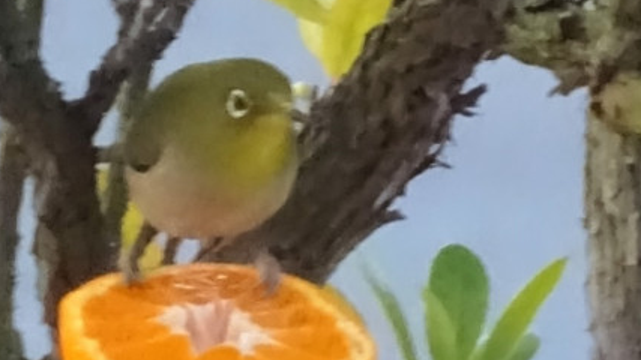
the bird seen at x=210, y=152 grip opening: 38 millimeters
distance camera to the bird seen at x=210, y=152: 416 millimeters
